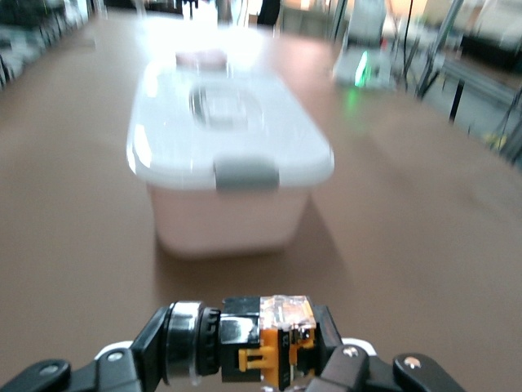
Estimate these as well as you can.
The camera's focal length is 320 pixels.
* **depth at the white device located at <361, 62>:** 1.058 m
